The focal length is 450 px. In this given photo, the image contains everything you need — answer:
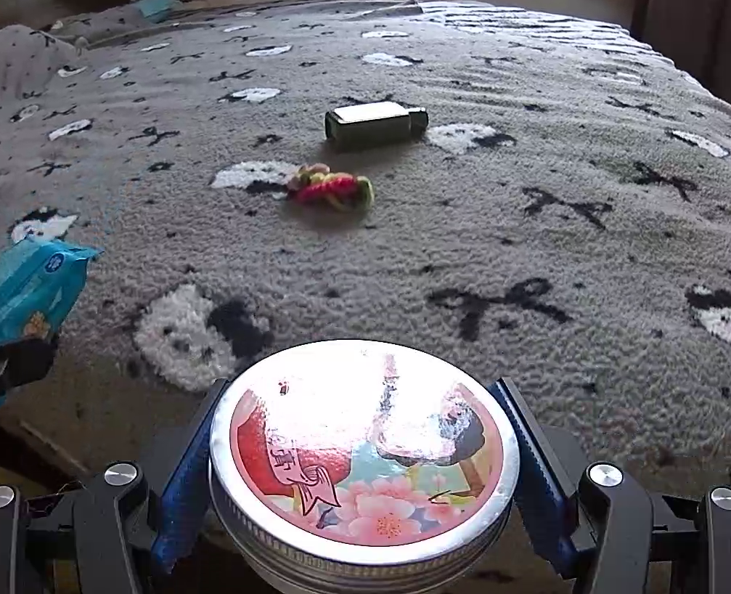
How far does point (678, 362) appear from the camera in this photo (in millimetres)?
220

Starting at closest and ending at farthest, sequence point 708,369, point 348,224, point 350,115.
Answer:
point 708,369 < point 348,224 < point 350,115

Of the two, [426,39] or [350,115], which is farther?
[426,39]

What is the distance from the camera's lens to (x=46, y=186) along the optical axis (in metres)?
0.421

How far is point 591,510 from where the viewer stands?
0.069 meters

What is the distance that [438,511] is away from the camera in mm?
80

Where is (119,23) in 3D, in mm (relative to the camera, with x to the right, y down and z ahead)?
(-787, -865, 1073)

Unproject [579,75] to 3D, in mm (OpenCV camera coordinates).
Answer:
(350, -354, 601)

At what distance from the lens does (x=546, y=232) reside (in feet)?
1.042

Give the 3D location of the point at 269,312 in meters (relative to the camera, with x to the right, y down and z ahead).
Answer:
(-0.058, 0.010, 0.266)

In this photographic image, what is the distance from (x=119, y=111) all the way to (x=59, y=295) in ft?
1.961

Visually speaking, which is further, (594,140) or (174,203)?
(594,140)

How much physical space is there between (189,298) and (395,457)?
0.225m

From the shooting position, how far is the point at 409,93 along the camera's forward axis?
1.733 feet

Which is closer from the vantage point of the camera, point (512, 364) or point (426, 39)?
point (512, 364)

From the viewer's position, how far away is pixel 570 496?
0.073 meters

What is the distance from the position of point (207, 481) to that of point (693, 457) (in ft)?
0.779

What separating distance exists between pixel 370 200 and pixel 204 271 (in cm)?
14.1

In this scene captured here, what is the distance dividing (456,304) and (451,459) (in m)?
0.182

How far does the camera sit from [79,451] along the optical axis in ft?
0.874

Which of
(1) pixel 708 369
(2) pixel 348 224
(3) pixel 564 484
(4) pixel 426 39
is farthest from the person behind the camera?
(4) pixel 426 39

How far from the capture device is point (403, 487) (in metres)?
0.085

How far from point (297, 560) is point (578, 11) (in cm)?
189.5
